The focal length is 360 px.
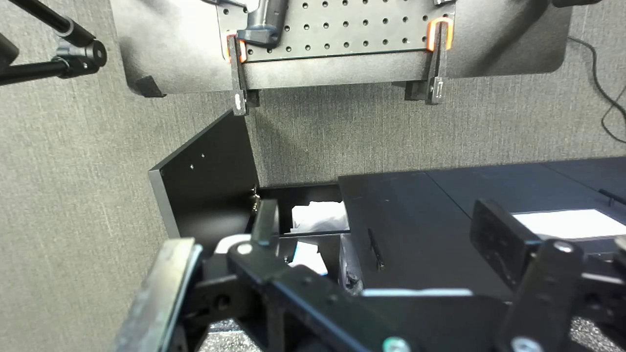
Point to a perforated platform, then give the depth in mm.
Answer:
(335,33), 483 mm

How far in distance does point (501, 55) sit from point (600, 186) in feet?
2.875

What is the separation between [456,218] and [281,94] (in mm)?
769

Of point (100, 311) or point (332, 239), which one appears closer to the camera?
point (332, 239)

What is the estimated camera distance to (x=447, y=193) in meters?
1.147

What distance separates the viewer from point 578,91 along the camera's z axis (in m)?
1.341

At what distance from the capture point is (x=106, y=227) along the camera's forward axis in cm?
150.0

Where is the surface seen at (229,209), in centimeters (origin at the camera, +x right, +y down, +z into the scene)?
(-21.9, 8.4, 93.6)

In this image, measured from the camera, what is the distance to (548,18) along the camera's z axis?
1.592ft

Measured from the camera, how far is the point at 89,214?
4.856 feet

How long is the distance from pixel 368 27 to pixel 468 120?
1.054 metres

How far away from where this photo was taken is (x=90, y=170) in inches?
55.80

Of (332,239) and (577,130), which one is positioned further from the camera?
(577,130)

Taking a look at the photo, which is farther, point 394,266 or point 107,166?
point 107,166

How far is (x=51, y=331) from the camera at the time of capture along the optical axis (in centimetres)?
167.3

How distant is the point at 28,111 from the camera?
4.381 feet

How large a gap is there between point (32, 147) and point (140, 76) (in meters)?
1.206

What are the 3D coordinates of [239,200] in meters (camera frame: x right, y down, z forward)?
(-0.217, 0.071, 1.061)
